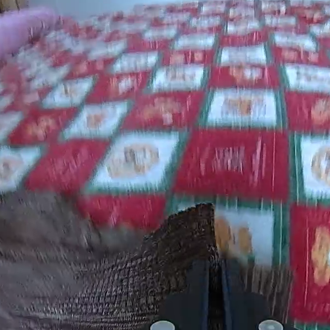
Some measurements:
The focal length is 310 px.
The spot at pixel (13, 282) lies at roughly 20.8 centimetres from the camera.
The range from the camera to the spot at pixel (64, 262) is 21.1 centimetres.
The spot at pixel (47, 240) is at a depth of 23.4 centimetres.
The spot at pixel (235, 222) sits 21.8 centimetres from the camera.
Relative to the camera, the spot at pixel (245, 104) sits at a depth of 34.1 centimetres.
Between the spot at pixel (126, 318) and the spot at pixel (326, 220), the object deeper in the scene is the spot at pixel (326, 220).
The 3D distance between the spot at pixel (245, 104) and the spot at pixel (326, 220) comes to 18.1 centimetres.
